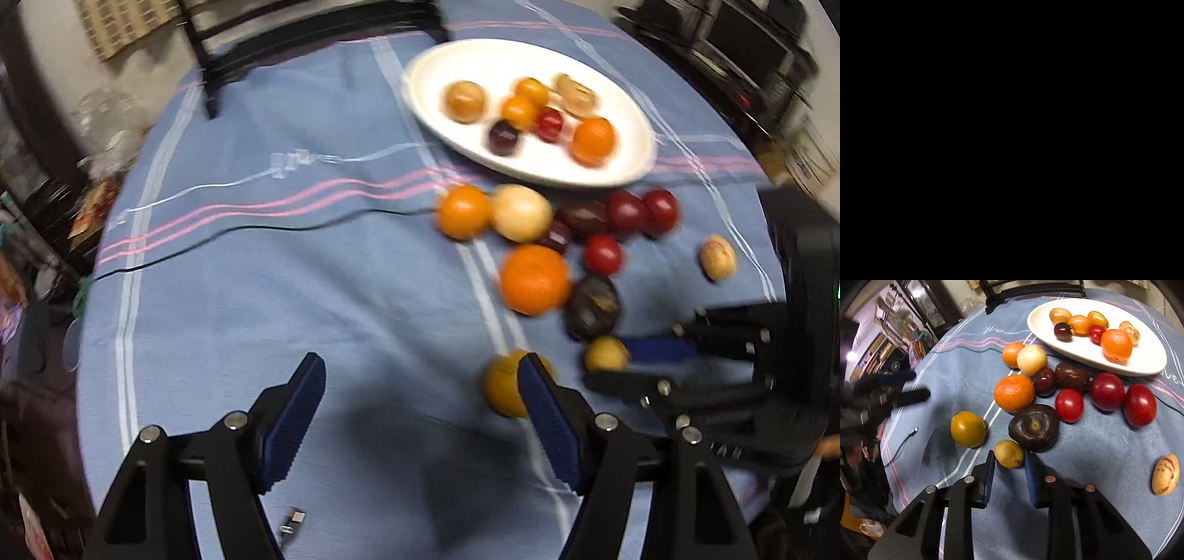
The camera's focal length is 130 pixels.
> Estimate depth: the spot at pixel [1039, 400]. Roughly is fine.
6 inches.
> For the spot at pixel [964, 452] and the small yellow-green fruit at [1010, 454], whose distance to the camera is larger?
The spot at pixel [964, 452].
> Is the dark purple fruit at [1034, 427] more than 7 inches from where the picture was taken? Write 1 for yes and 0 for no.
0
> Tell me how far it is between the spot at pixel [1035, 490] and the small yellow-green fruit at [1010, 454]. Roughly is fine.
2 inches.
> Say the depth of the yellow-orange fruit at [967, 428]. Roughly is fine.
5 inches.
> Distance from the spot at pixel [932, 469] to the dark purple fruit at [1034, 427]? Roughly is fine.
6 inches.
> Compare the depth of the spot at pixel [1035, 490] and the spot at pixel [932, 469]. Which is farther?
The spot at pixel [932, 469].
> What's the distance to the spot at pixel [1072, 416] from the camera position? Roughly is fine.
4 inches.
